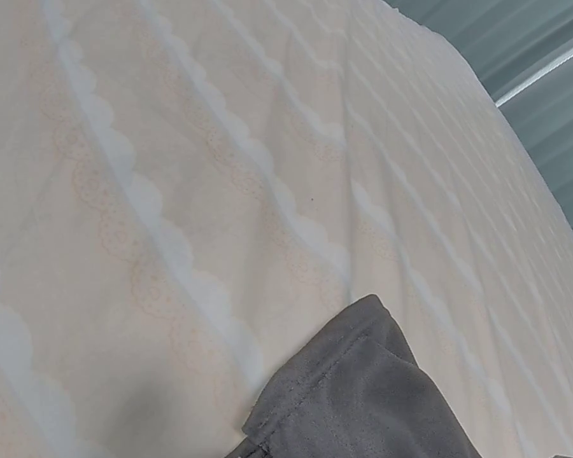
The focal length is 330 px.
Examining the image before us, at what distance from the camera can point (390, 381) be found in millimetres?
143

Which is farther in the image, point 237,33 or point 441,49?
point 441,49

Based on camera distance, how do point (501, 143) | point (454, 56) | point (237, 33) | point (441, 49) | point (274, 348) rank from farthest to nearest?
point (454, 56) > point (441, 49) > point (501, 143) > point (237, 33) > point (274, 348)

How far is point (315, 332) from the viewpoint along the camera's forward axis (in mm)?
165

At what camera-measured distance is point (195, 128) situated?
20.2 cm

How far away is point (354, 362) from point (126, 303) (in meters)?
0.103

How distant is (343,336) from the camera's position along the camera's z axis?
15.4 cm

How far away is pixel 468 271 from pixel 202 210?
0.248 metres

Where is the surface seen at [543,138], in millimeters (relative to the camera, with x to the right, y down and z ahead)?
(1034, -443, 1126)

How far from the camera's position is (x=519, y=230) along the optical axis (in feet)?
1.479

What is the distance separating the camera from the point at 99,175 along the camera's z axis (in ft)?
0.514

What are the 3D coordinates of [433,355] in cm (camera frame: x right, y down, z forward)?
(9.9, 8.7, 20.0)

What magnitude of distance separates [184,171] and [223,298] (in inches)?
2.84

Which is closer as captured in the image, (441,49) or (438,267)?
(438,267)

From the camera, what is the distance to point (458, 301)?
0.821ft

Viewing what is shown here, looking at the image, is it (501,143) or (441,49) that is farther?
(441,49)

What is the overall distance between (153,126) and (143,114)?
10 mm

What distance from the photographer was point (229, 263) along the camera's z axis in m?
0.165

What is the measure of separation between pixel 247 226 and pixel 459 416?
18.8cm

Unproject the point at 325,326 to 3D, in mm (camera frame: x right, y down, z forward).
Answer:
(18, 48, 162)

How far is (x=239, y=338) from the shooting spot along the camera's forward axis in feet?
0.481

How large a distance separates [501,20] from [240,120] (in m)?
1.498

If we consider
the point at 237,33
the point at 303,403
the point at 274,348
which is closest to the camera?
the point at 303,403
